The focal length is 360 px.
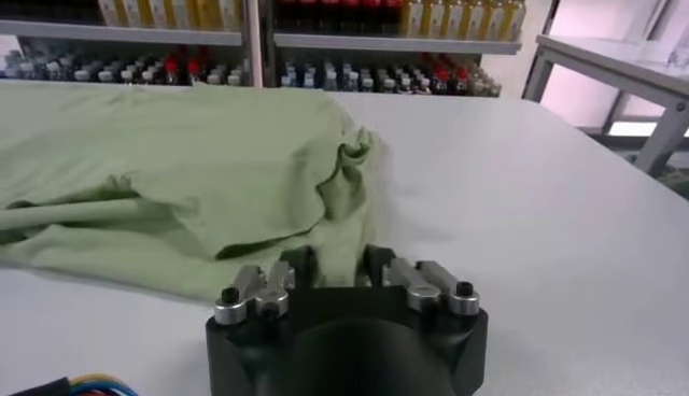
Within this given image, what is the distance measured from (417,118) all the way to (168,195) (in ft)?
0.976

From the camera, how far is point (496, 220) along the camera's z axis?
10.86 inches

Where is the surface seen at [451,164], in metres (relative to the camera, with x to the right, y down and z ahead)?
(0.100, -0.037, 0.347)

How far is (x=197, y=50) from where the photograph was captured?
4.492 feet

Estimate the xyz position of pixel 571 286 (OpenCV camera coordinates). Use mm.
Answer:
(140, 53, 223)

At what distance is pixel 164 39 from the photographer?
3.753ft

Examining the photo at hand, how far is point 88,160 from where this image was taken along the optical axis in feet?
0.993

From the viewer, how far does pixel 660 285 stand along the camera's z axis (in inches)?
9.02

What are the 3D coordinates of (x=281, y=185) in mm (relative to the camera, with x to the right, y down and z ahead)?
(-52, -13, 277)

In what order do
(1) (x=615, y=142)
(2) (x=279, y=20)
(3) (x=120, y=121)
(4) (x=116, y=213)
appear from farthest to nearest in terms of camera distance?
1. (1) (x=615, y=142)
2. (2) (x=279, y=20)
3. (3) (x=120, y=121)
4. (4) (x=116, y=213)

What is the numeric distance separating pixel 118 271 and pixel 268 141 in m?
0.177

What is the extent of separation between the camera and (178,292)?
232mm

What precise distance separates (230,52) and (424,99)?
1140 mm

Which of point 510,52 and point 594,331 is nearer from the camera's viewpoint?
point 594,331

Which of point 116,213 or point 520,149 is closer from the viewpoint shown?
point 116,213

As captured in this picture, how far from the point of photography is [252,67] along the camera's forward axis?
113.5 cm

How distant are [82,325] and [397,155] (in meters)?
0.276

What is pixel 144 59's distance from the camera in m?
1.358

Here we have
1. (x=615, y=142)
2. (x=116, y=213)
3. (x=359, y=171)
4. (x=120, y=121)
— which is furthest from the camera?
(x=615, y=142)

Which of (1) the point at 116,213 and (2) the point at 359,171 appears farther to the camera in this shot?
(2) the point at 359,171

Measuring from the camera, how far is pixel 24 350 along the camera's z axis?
0.165 meters

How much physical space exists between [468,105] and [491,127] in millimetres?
72

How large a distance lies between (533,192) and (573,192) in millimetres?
39
